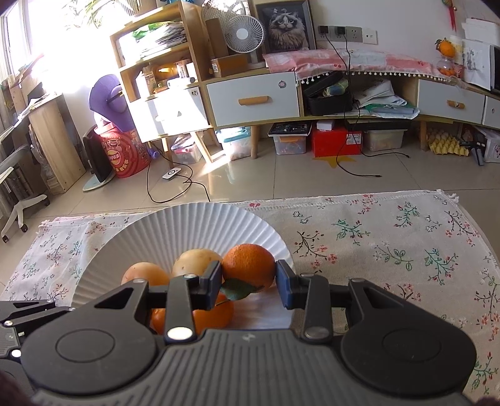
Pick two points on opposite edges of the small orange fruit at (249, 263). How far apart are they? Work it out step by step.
Physical size ≈ 2.5 cm
Opposite edges: (245, 282), (254, 244)
Size in the image = √((254 - 245)² + (282 - 244)²) = 39 px
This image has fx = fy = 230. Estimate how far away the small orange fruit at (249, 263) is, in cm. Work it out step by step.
Depth = focal length · physical size / size in the image = 230 · 2.5 / 39 = 14.7 cm
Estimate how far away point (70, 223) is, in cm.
35.9
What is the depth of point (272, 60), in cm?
79.1
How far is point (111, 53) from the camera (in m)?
0.766
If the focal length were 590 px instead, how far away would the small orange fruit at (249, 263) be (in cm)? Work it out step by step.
Depth = focal length · physical size / size in the image = 590 · 2.5 / 39 = 37.8 cm
